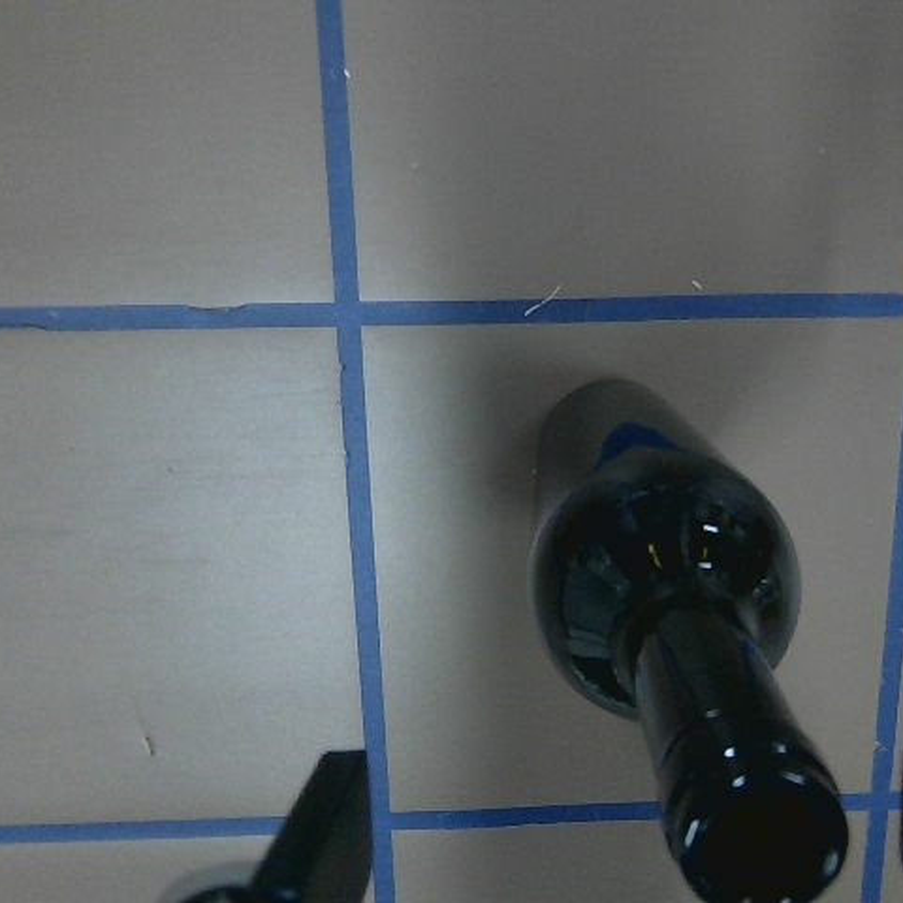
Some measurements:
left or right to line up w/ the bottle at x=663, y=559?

right

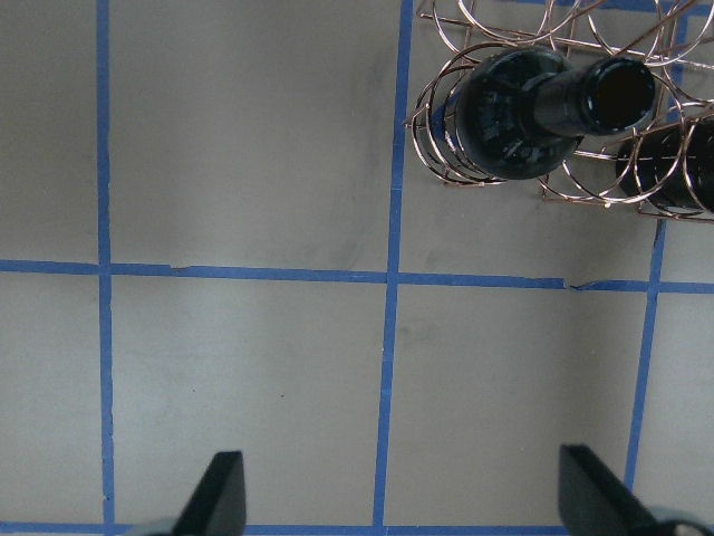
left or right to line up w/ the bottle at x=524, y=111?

right

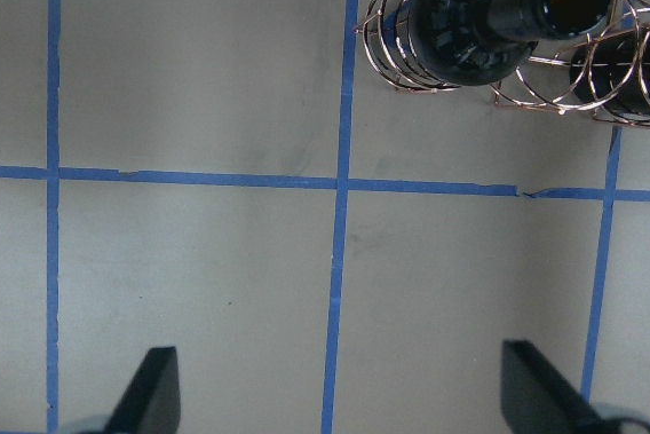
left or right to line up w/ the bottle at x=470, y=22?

right

